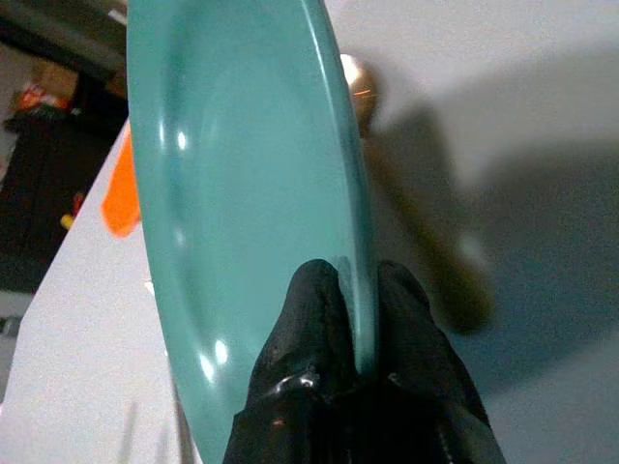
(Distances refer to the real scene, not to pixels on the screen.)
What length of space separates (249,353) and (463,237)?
0.108m

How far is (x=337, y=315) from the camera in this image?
7.3 cm

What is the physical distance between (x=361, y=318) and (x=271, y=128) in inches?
3.41

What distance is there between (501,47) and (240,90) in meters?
0.111

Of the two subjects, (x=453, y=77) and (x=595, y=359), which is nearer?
(x=595, y=359)

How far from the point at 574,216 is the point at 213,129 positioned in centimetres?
14.7

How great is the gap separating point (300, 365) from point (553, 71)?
148 millimetres

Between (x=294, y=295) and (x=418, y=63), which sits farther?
(x=418, y=63)

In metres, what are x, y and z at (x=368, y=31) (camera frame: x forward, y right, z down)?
(0.236, 0.035, -0.117)

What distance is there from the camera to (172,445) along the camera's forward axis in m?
0.285

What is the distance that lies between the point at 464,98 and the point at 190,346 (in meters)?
0.184

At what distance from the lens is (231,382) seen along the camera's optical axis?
19.0 cm

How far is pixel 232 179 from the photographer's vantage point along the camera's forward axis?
17.0cm

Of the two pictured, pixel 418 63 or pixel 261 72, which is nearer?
pixel 261 72

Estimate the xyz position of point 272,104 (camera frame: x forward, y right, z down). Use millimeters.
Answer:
(130, -12, -40)

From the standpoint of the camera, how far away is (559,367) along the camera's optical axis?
0.126 meters

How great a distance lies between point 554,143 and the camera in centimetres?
14.1

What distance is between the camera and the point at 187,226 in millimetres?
216

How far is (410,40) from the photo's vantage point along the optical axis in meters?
0.208

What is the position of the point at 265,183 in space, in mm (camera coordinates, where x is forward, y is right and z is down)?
(145, -16, -16)

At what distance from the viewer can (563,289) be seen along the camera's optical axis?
131 mm

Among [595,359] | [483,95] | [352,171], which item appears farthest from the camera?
[483,95]

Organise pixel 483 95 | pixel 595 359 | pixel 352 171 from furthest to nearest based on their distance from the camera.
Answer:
pixel 483 95 → pixel 595 359 → pixel 352 171
